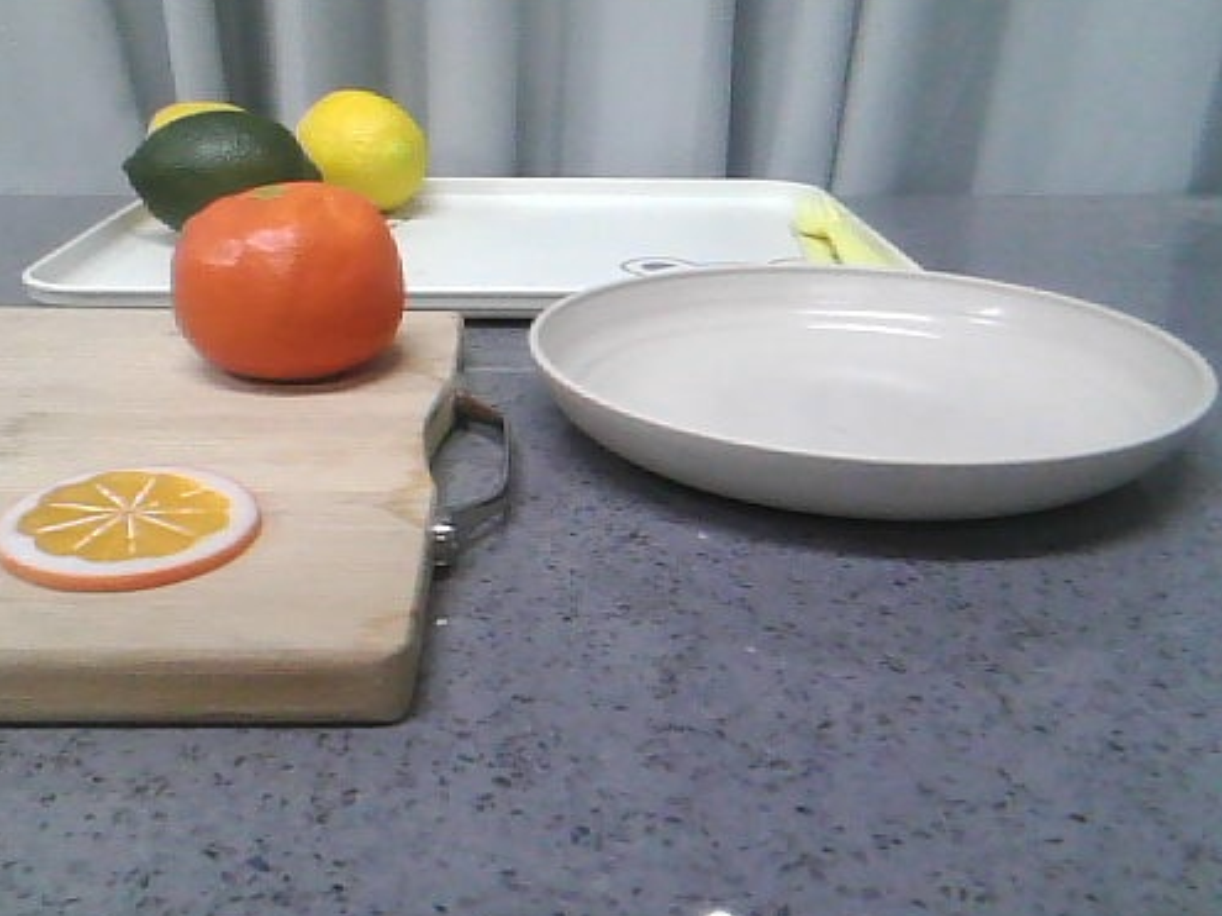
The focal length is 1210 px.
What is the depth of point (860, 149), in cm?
75.2
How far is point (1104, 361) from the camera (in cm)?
39.0
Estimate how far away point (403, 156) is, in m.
0.652
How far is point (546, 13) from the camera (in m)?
0.797
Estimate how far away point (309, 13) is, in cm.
73.2
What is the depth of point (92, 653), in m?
0.230
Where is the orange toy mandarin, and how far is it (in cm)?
(277, 280), 34.3 cm
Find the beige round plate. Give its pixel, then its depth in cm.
(1020, 386), 40.6 cm
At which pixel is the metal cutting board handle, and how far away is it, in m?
(455, 408), 0.378 m
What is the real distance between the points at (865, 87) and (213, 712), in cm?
64.9
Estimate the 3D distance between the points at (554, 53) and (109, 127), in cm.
28.8
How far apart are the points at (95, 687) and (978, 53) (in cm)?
75.1
